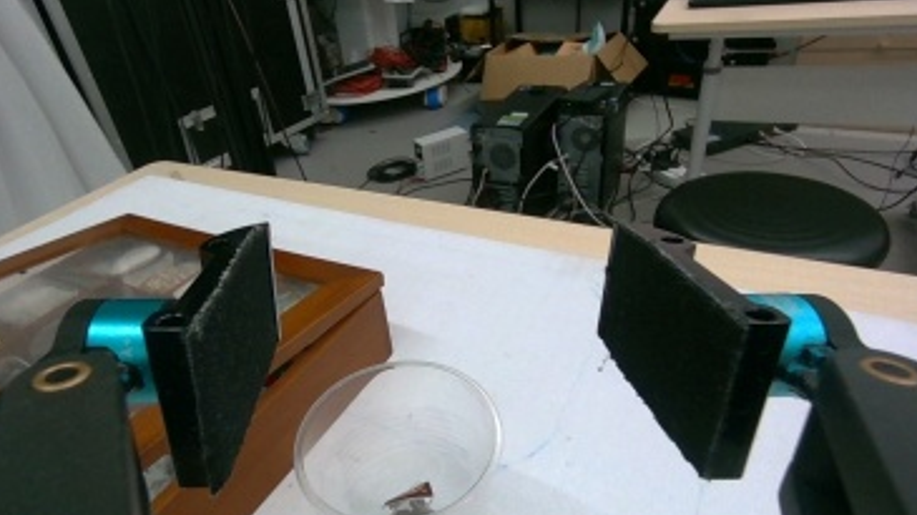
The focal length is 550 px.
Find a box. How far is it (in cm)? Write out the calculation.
Location: (538, 59)
Opposite edges: (485, 70), (634, 50)
Size in the image = √((634 - 485)² + (70 - 50)²) = 150 px
Real size ≈ 66.4 cm
Distance from the camera = focal length · real size / size in the image = 550 · 66.4 / 150 = 243.5 cm
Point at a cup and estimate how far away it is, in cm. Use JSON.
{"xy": [398, 435], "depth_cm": 22.1}
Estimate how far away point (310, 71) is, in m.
2.75
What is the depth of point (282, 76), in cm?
260.6
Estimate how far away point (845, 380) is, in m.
0.06
